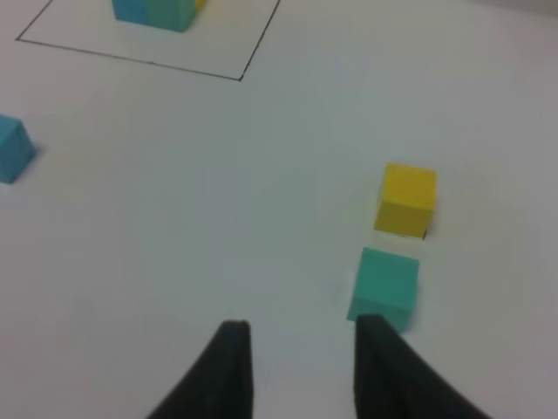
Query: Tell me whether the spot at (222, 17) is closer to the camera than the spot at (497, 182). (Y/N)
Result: N
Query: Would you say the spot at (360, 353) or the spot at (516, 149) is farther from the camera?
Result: spot at (516, 149)
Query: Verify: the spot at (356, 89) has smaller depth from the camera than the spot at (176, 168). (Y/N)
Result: N
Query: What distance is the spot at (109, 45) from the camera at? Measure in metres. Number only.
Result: 0.569
